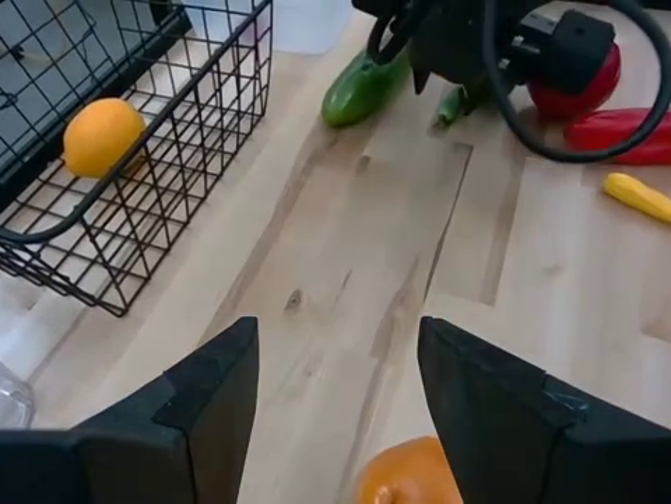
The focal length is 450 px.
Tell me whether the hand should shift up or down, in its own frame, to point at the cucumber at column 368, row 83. To aim directly at the cucumber at column 368, row 83, the end effector must shift, in its own frame, up.
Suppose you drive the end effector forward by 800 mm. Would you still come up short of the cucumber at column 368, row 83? No
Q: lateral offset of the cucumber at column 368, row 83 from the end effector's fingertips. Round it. Seen from the wrist camera, the cucumber at column 368, row 83 is offset from the fingertips by 5 cm to the right.
